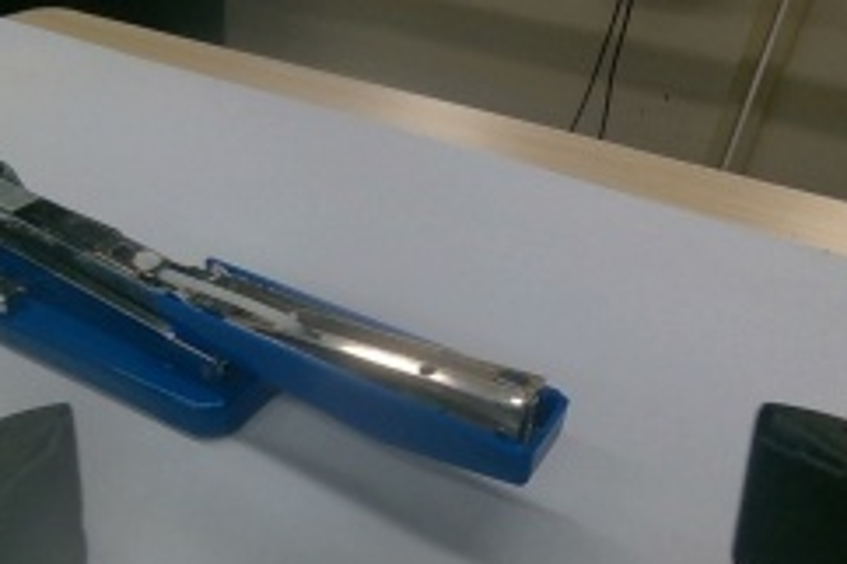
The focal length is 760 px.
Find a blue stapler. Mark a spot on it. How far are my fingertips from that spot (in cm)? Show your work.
Where the fingertips would meet: pixel (398, 432), depth ≈ 11.2 cm
Blue stapler: pixel (194, 341), depth ≈ 21.4 cm
Forward = object depth - fingertip depth = 21.4 - 11.2 = 10.2 cm
Right of the fingertips ≈ -4.9 cm
Down from the fingertips ≈ -1.9 cm
Total distance = √(forward² + right² + down²) = √(10.2² + (-4.9)² + (-1.9)²) = 11.5 cm
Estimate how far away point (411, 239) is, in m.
0.30
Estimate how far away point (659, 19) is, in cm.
122.9
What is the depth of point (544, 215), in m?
0.32
